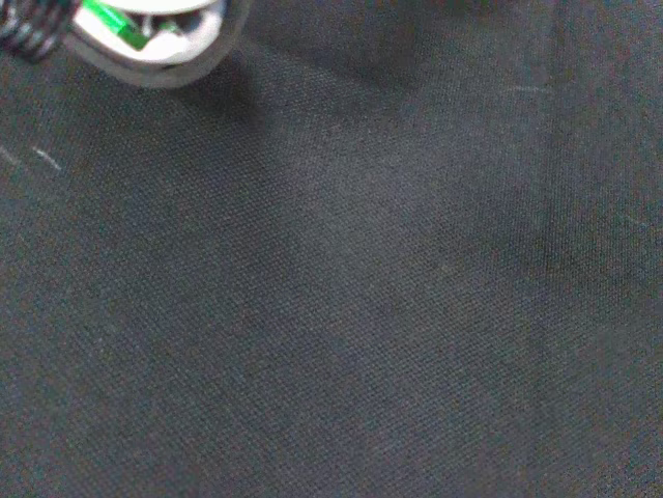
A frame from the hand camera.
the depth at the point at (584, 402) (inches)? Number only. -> 5
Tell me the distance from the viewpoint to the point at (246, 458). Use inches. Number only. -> 4
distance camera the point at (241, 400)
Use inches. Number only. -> 4
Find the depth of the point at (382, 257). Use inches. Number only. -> 5
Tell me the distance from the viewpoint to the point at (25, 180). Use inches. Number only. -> 5
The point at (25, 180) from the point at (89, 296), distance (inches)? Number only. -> 1
